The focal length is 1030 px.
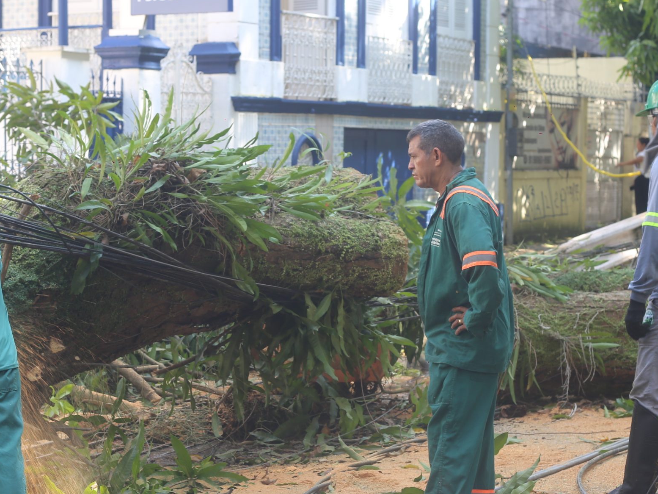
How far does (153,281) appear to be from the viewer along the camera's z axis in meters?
6.12

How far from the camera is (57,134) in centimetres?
664

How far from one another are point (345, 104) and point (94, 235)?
1052 cm

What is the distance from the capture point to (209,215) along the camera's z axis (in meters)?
6.01

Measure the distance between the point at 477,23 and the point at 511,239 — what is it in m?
4.16

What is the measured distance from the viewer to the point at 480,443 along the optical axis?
187 inches

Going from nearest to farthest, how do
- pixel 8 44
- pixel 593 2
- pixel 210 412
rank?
pixel 210 412
pixel 8 44
pixel 593 2

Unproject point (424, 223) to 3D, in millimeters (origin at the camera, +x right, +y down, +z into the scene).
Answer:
(1037, -250, 11401)

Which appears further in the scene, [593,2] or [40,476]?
[593,2]

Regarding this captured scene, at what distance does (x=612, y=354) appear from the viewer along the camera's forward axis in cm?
839

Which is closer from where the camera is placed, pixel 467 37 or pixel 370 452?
pixel 370 452

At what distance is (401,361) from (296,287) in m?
3.25

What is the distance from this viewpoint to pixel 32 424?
5.78 metres

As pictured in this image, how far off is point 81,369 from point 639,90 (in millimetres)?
19558

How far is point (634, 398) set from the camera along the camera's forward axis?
524 cm

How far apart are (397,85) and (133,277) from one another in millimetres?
11990

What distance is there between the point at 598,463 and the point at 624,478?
3.80ft

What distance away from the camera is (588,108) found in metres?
22.9

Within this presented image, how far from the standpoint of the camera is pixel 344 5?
1608 cm

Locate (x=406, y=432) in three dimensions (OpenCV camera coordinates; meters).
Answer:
(0.56, 1.35, 7.58)

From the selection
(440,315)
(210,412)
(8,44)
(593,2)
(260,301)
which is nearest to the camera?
(440,315)

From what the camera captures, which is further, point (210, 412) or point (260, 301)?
point (210, 412)

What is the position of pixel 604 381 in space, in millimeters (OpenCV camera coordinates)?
(2257, 1104, 8602)
